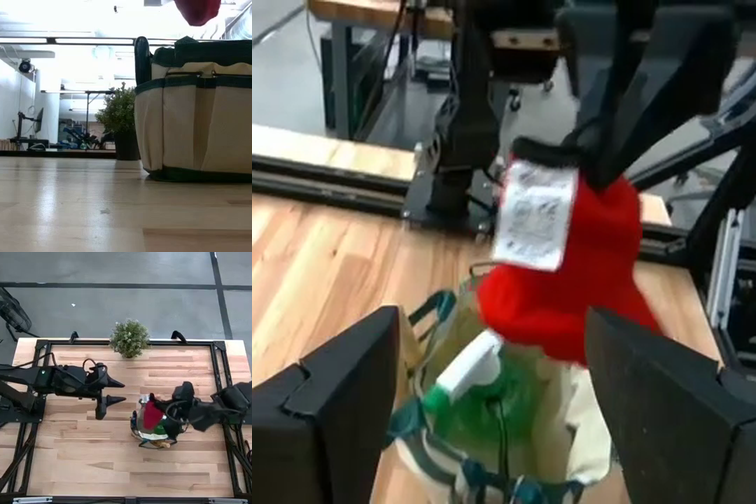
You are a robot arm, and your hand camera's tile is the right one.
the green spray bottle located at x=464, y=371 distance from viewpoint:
31 centimetres
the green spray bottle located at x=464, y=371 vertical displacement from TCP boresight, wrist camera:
down: 12 centimetres
